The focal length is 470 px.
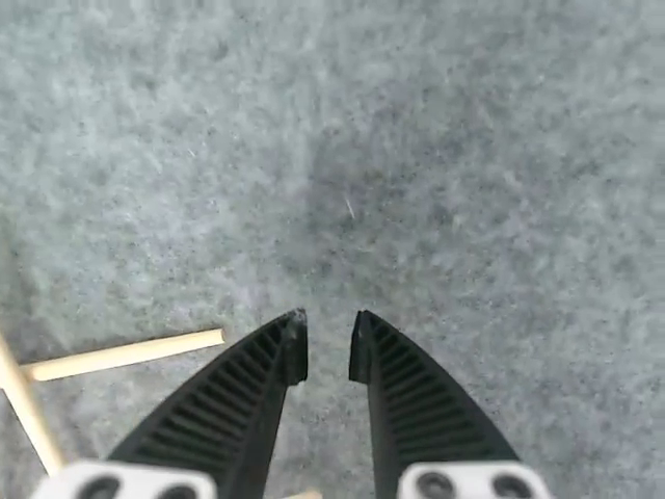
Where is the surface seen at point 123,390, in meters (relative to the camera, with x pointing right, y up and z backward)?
(-0.068, -0.043, -0.146)

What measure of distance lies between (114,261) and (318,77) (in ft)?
0.265

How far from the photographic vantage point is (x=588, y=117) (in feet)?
0.422

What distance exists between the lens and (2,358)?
5.23 inches

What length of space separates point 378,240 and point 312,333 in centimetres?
3.4

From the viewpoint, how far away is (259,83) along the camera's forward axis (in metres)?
0.131

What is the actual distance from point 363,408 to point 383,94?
92 millimetres

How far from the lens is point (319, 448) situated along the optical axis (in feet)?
0.478

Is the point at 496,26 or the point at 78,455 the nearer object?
the point at 496,26

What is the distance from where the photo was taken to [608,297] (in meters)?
0.136

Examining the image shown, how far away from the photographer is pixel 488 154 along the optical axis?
0.130 metres

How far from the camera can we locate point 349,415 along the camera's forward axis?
0.472 ft

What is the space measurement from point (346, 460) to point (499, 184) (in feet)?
0.311

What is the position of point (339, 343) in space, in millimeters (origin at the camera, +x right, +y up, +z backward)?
(-1, -28, -140)

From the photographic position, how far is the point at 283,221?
13.6 cm

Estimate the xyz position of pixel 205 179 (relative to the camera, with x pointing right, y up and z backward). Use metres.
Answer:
(-0.040, 0.021, -0.136)

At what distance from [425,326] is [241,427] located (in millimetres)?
67

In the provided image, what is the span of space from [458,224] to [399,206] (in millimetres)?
18

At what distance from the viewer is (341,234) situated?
13.5 centimetres
